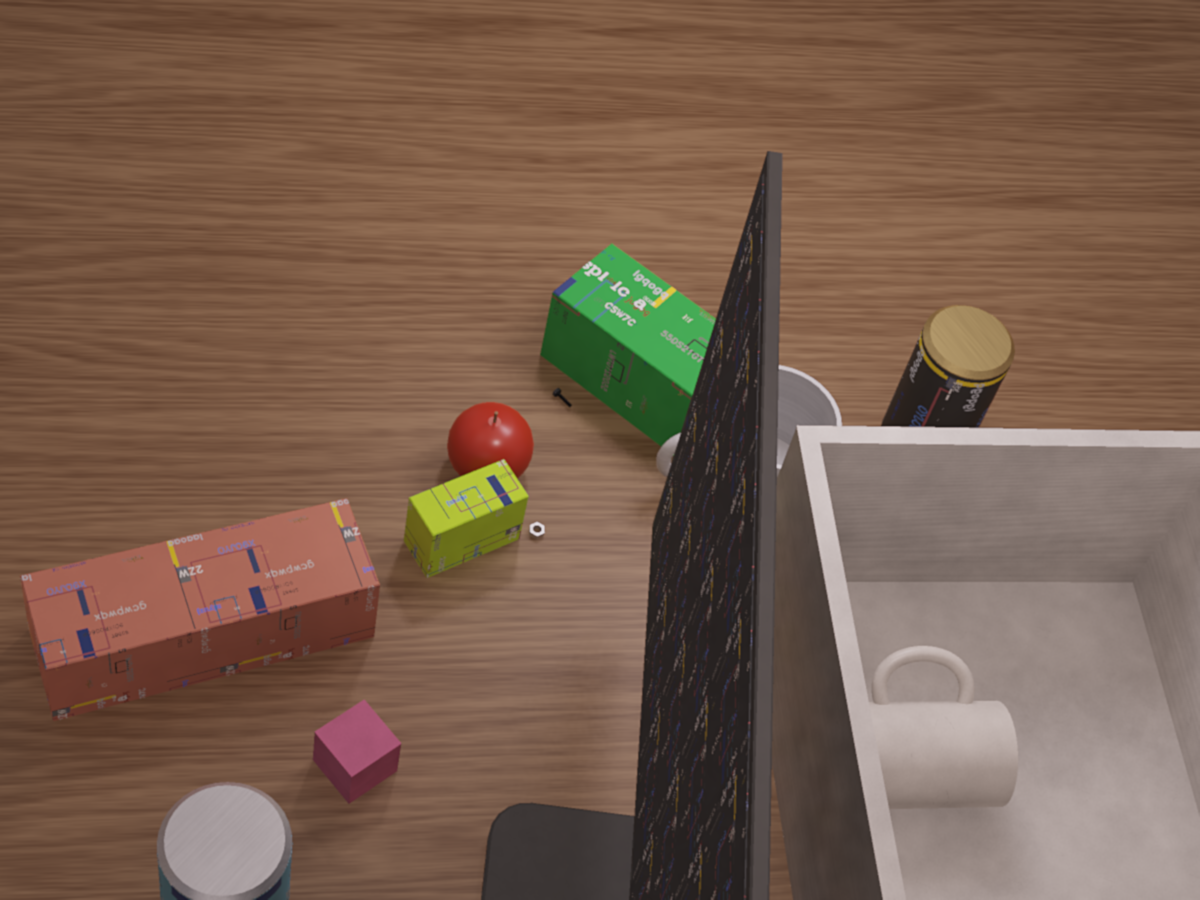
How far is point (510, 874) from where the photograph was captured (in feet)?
4.015

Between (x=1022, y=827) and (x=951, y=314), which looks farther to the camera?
(x=951, y=314)

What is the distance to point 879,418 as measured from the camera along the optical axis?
1491 millimetres

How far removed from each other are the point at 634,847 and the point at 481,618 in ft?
0.784

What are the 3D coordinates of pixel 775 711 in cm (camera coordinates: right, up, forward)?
(11.5, -17.1, 130.0)

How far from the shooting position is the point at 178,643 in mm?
1229

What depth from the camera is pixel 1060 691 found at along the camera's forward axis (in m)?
1.370

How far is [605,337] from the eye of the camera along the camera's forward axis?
1.409m

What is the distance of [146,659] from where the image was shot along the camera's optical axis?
1.230 meters

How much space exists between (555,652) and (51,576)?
1.084 feet

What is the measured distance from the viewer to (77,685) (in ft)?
4.016

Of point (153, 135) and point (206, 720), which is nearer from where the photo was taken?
point (206, 720)

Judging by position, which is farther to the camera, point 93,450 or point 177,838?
point 93,450

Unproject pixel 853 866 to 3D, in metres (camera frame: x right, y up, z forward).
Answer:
(0.144, -0.236, 1.129)

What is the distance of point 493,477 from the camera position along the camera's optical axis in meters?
1.341

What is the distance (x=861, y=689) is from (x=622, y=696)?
21.8cm

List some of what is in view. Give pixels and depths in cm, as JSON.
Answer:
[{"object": "cube", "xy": [356, 751], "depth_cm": 122.6}, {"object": "box", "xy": [200, 607], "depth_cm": 123.5}]

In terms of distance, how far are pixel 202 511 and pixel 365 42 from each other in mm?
481
